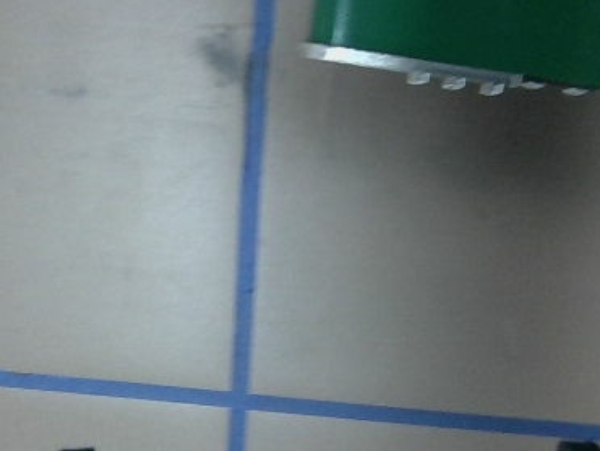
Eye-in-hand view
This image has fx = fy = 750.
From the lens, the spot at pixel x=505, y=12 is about 0.28 meters away.
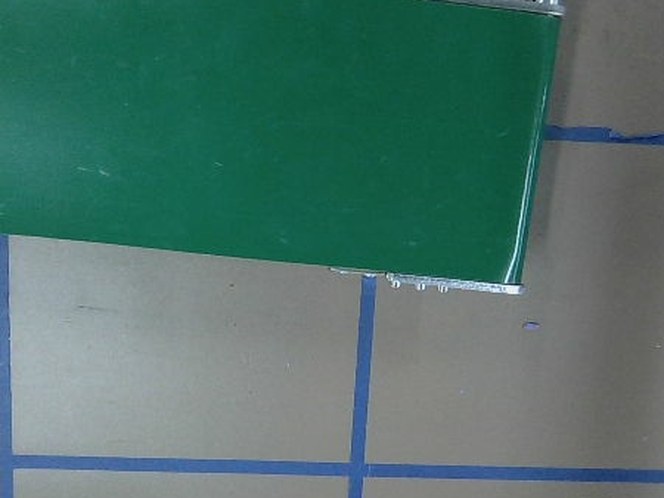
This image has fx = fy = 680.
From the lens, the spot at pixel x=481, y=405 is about 0.48 meters away.
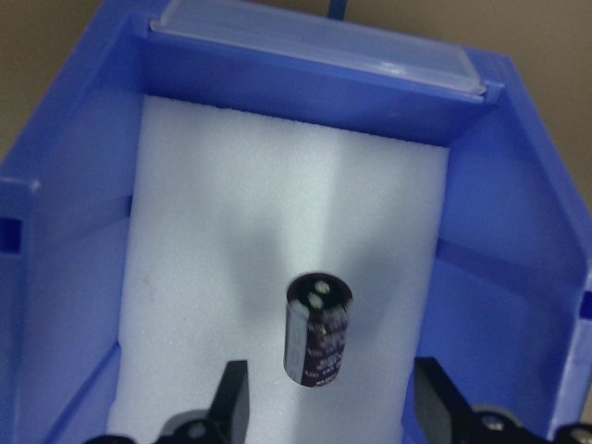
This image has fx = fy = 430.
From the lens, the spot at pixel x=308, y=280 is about 0.19 meters away.
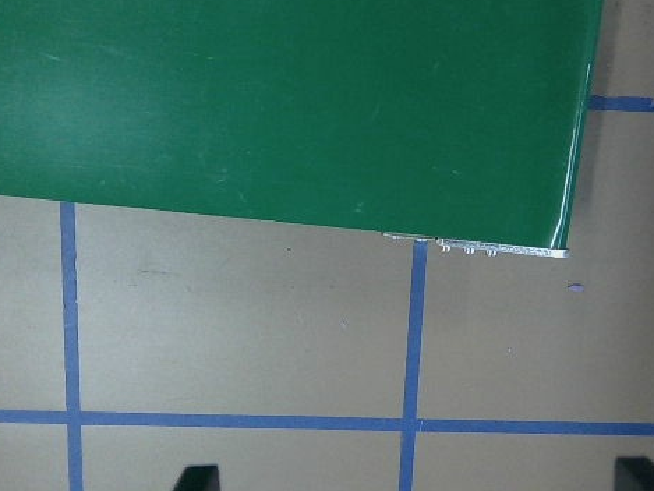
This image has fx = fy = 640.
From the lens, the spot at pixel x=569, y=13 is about 0.36 meters away.
